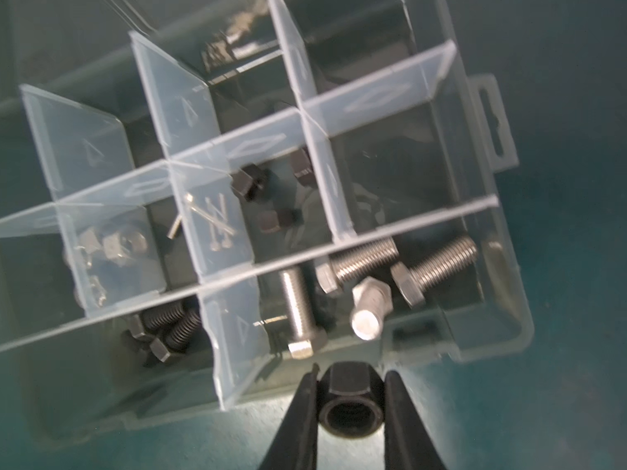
Question: From the viewpoint of this shot, is the point at 525,260 under 4 inches away? (Y/N)
Answer: N

Question: Let me know the depth of the point at 353,148.
Answer: around 6.9 inches

Question: Let me know the depth of the point at 27,379.
Answer: around 7.9 inches

Question: i need the depth for the point at 367,80
Answer: around 4.8 inches

Question: How far does the camera sit from the point at 537,239?
Answer: around 6.0 inches

Question: How far is it from the point at 27,242 over to the point at 367,80?
Answer: around 9.7 inches

Question: Compute the depth of the point at 27,242 in camera coordinates.
Answer: around 8.5 inches

Question: Q: distance between the point at 537,239 and the point at 27,379?
Answer: around 12.8 inches

